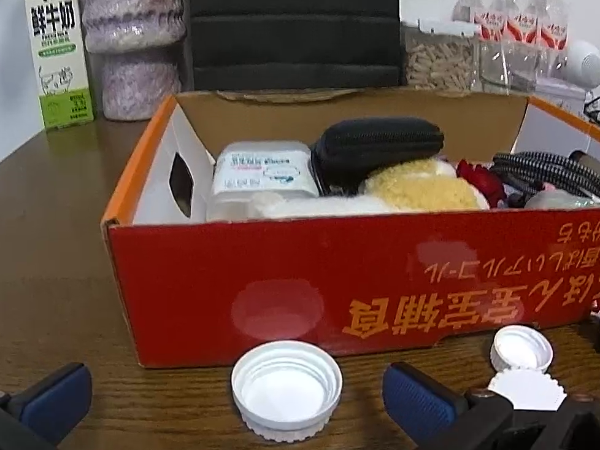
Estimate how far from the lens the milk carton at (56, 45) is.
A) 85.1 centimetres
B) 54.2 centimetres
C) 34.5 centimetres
B
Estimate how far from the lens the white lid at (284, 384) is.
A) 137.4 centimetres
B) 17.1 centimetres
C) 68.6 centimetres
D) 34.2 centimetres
B
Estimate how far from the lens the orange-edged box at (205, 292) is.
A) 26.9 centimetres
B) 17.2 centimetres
B
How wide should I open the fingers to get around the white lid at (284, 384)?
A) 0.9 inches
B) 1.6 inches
B
